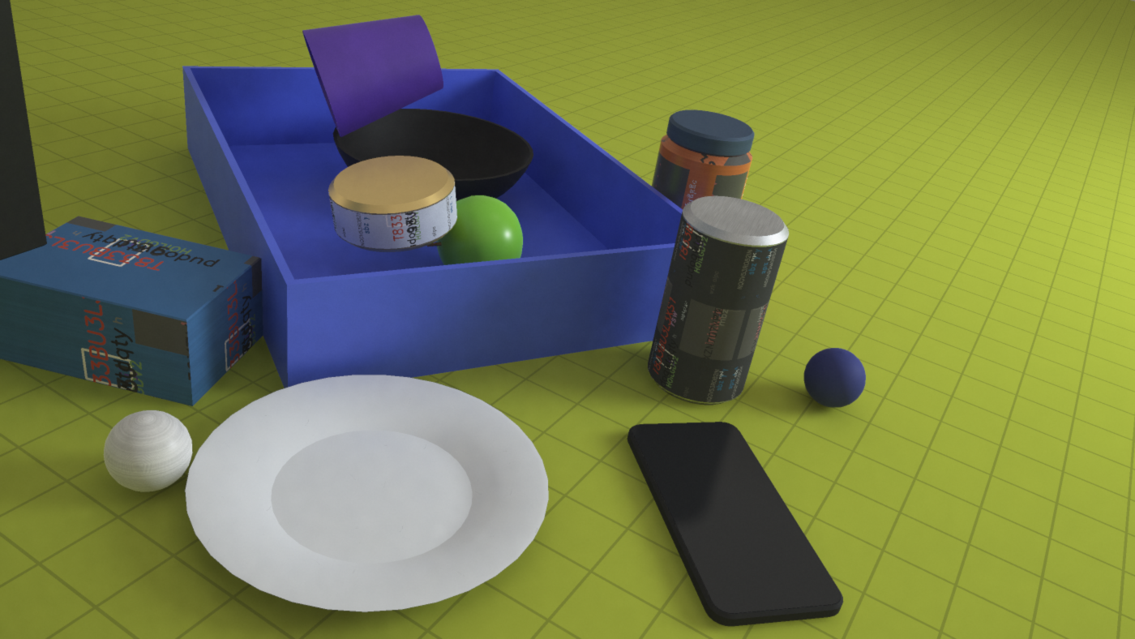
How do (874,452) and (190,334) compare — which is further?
(874,452)

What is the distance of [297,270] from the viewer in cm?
66.1

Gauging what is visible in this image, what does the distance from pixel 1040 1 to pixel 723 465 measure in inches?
107.37

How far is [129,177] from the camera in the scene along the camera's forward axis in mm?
761

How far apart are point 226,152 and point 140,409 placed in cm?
21.6

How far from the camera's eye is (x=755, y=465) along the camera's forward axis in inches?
20.99

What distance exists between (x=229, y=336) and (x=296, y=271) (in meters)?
0.127

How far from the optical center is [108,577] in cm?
40.6

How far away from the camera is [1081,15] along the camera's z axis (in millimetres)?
2543

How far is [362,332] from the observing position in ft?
1.767

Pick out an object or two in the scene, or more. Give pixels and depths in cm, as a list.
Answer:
- box (130,309): 49.1 cm

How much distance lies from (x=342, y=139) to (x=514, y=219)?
21.6 cm

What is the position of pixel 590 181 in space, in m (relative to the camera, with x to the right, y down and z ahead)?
(0.020, -0.119, 0.783)

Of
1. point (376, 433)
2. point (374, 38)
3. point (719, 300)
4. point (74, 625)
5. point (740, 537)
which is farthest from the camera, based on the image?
point (374, 38)

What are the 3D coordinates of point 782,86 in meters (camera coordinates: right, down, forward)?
(0.319, -0.346, 1.354)

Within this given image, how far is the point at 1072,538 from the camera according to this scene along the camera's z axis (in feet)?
1.741

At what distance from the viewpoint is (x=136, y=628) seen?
38.6 cm

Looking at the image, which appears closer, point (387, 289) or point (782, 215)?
point (387, 289)
